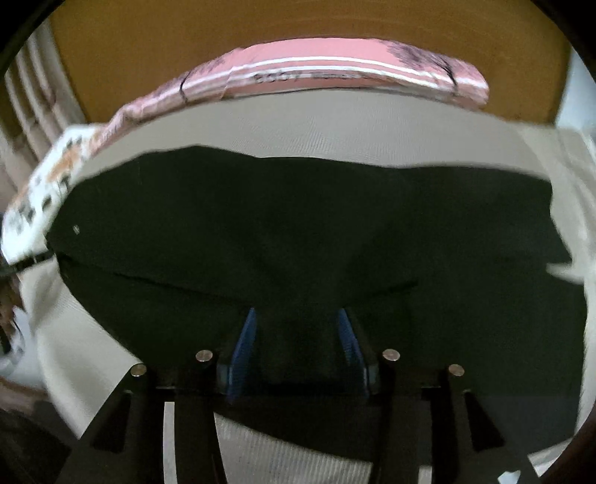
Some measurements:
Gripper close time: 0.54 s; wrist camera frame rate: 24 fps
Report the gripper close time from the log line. The gripper close time is 0.54 s.
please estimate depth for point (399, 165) 21.7 centimeters
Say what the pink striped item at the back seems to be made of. It seems to be made of soft woven or printed fabric.
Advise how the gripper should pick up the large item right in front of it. Pinch a loose edge of the cloth gently and lift slowly so that it doesn't snag or drag.
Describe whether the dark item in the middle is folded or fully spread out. Loosely folded over
